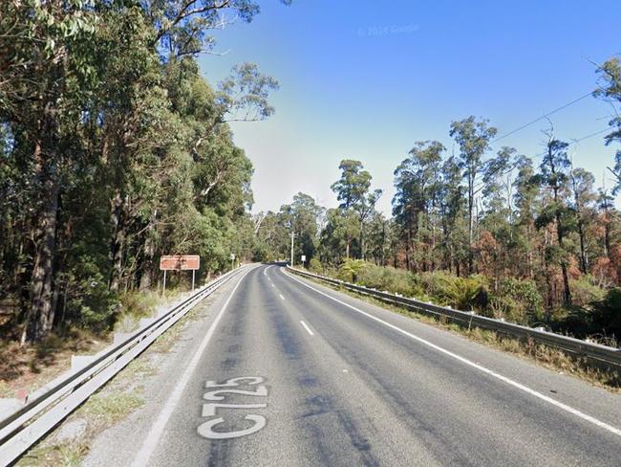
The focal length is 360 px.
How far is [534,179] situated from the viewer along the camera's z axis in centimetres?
2678

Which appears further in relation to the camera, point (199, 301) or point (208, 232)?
point (208, 232)

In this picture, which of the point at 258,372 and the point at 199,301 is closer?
the point at 258,372

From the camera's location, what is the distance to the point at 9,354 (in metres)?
8.93

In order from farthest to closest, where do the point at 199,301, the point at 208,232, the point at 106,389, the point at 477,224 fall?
1. the point at 477,224
2. the point at 208,232
3. the point at 199,301
4. the point at 106,389

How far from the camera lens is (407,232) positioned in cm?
5491

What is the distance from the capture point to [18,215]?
1034cm

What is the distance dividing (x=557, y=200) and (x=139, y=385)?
97.3 ft

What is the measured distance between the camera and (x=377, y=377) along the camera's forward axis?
6.30 meters

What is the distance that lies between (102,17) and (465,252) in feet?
140

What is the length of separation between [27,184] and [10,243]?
4869 mm

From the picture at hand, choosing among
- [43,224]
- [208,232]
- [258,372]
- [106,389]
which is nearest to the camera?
[106,389]

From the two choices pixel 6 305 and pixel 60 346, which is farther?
pixel 6 305

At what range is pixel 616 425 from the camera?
4469 millimetres

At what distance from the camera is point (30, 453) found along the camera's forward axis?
11.9ft

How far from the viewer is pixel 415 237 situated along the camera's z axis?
5209cm

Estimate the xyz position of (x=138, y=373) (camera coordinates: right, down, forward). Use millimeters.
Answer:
(-3116, 2529, 6461)

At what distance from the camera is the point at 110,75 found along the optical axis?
9070mm

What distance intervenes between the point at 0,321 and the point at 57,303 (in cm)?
161

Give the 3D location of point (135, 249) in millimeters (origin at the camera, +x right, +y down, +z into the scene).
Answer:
(-10573, 951, 21562)

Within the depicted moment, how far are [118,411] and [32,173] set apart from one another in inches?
300

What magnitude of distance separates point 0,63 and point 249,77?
15.3 metres

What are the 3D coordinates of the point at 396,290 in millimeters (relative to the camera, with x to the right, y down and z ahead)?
(4950, 3255, 20469)
